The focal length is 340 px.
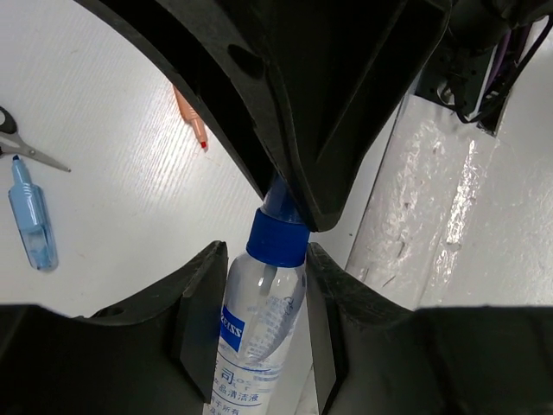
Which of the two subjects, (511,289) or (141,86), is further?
(511,289)

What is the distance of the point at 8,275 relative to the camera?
324mm

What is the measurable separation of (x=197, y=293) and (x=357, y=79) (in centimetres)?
7.4

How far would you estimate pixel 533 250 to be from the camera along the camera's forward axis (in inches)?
15.32

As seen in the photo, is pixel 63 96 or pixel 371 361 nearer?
pixel 371 361

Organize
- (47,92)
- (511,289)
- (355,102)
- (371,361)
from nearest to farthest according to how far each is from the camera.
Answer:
(371,361) < (355,102) < (47,92) < (511,289)

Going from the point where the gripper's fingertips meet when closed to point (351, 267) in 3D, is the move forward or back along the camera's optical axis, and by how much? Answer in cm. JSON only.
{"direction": "forward", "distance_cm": 21.2}

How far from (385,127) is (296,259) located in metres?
0.303

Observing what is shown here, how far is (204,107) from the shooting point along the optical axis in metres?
0.097

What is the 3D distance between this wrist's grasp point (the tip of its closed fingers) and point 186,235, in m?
0.217

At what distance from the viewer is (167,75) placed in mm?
93

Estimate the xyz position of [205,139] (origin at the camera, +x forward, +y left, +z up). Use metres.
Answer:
(0.352, 0.077, 0.076)

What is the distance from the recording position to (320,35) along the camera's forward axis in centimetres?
8.8

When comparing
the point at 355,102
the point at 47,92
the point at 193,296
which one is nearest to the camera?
the point at 193,296

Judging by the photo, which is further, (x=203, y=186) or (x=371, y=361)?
(x=203, y=186)

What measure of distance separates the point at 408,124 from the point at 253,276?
32.6 centimetres

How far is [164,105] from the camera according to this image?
14.00 inches

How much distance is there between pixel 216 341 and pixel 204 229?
9.48 inches

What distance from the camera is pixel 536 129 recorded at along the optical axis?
0.403m

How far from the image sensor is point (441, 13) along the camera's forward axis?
0.092 metres

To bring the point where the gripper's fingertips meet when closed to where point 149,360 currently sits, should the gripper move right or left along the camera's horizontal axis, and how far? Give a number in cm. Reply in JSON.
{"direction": "left", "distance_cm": 1.7}

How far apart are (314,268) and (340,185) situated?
0.032 metres

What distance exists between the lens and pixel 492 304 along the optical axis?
1.242 ft

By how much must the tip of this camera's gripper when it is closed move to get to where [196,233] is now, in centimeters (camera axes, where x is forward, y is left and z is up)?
(19.9, 7.9, -0.5)

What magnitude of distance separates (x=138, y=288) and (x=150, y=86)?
0.210 meters

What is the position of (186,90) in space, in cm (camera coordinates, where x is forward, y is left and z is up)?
(9.4, 2.6, 3.4)

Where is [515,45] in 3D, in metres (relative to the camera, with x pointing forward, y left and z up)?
(0.409, -0.289, 0.204)
